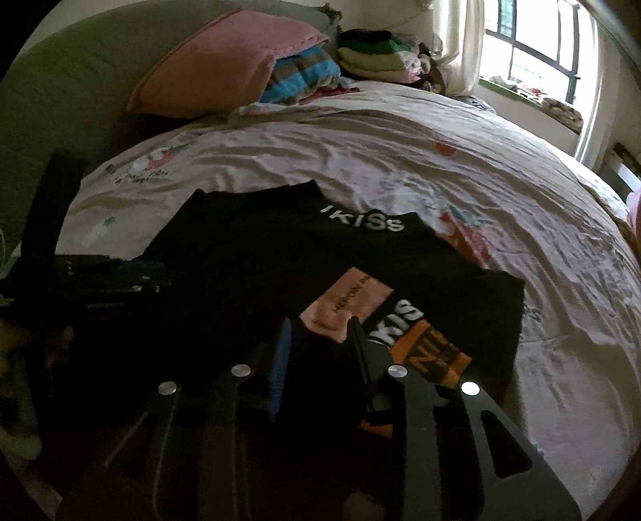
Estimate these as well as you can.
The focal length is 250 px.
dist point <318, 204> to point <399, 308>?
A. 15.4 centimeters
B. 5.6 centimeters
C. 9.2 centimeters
A.
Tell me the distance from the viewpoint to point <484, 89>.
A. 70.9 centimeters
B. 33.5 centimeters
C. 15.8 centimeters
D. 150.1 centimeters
D.
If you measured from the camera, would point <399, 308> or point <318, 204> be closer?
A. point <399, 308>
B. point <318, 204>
A.
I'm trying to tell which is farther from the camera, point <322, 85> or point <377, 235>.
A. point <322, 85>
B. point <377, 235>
A.
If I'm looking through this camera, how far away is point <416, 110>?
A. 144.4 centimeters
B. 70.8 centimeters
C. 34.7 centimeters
B.
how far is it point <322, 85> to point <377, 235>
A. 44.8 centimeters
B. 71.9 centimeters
B.
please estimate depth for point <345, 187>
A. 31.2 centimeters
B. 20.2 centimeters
A.
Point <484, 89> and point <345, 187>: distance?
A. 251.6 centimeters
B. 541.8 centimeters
A.
